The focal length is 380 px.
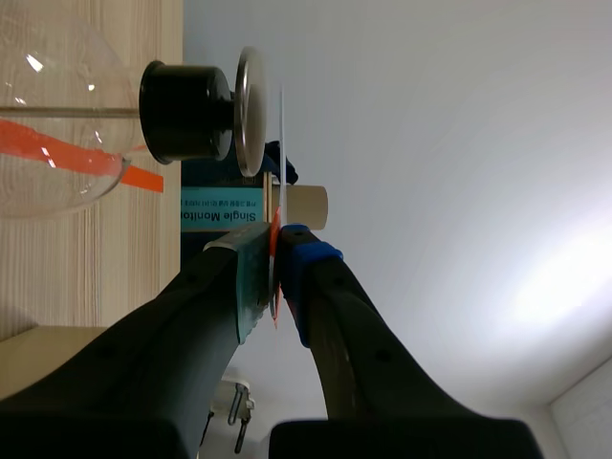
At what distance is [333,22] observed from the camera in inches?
31.83

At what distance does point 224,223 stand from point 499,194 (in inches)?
35.95

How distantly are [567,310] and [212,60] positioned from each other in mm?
1669

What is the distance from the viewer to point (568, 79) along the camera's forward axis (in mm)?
886

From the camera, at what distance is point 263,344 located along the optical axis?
1890mm

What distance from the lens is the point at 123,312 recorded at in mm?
348

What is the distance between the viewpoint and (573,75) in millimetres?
879

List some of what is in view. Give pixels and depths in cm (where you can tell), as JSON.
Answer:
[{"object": "metal cap", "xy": [251, 109], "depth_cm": 13.3}, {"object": "paddle", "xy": [282, 158]}]

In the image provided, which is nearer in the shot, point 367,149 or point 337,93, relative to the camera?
point 337,93

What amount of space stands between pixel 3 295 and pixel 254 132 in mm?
184

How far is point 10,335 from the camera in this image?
0.215m

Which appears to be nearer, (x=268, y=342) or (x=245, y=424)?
(x=268, y=342)

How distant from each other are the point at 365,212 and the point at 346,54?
513 mm

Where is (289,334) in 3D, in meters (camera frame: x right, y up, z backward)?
(-0.109, -0.514, -1.801)

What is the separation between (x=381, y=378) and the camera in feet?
0.201

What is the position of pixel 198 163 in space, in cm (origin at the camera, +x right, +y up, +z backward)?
(-16.6, 9.4, -54.5)

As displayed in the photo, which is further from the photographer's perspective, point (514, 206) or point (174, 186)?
point (514, 206)

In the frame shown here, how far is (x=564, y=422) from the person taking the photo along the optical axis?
2190mm
